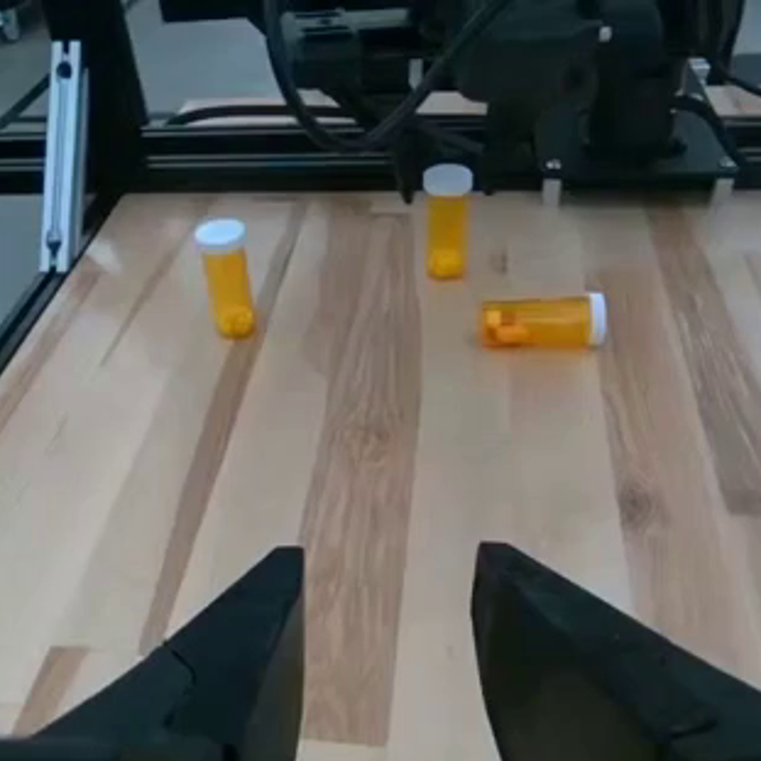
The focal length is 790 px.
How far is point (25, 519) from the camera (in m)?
0.363
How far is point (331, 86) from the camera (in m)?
0.376
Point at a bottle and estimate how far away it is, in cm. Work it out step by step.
Pixel: (519, 321)
Opposite edges: (480, 319), (605, 319)
Size in the image = 605 - 480 = 125 px
Real size ≈ 6.3 cm
Distance = focal length * real size / size in the image = 790 * 6.3 / 125 = 39.8 cm
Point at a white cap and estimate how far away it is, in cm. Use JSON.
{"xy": [449, 179], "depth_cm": 44.5}
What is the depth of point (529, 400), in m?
0.392
